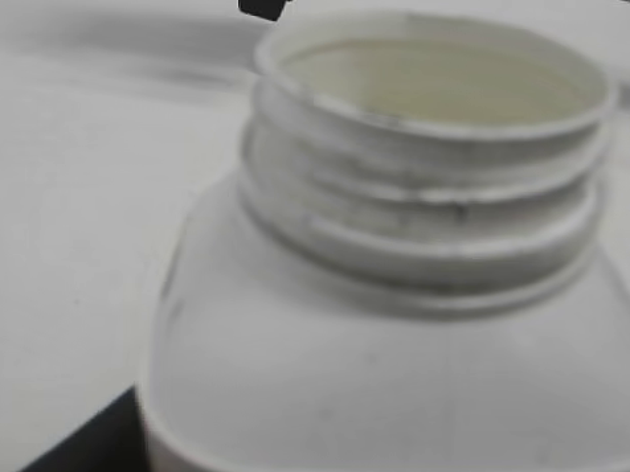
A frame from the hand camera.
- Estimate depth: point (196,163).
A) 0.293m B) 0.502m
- A
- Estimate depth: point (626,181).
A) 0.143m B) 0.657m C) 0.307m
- C
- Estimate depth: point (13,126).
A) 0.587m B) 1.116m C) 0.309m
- C
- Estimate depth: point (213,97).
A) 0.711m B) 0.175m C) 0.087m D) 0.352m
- D
